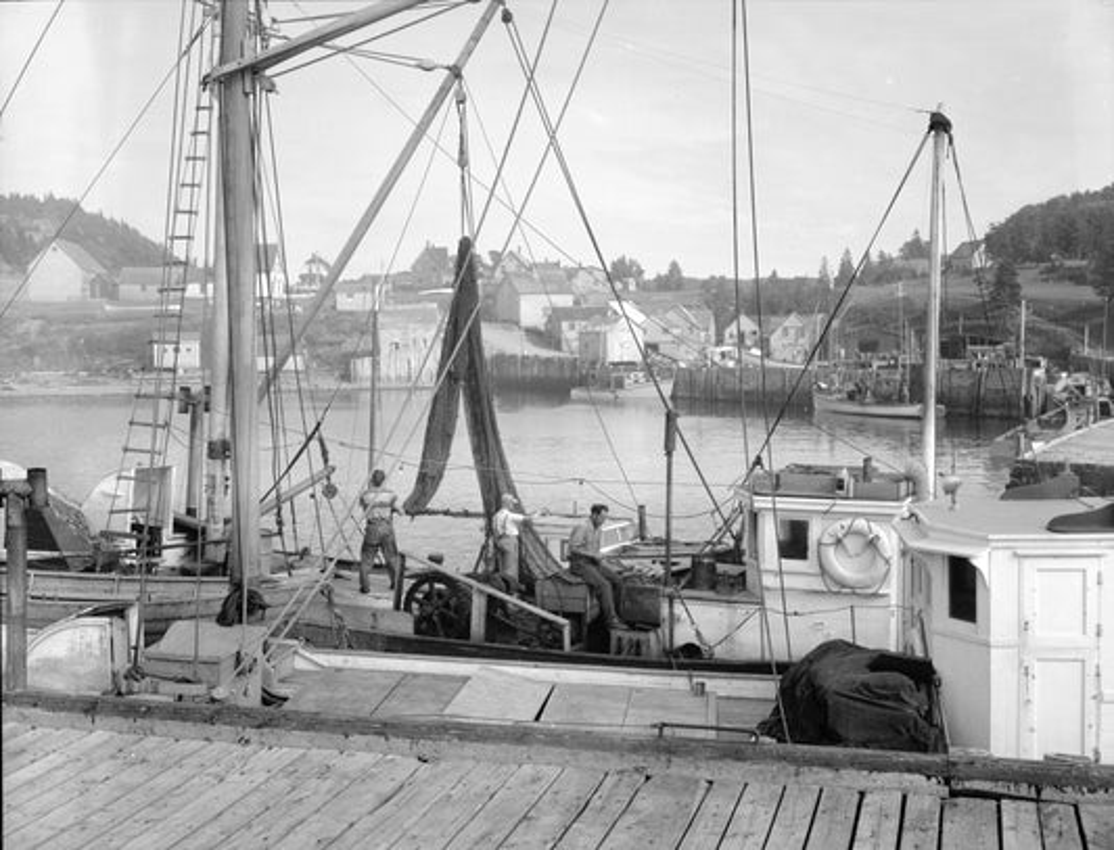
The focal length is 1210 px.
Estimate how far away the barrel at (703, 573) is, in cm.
1183.6
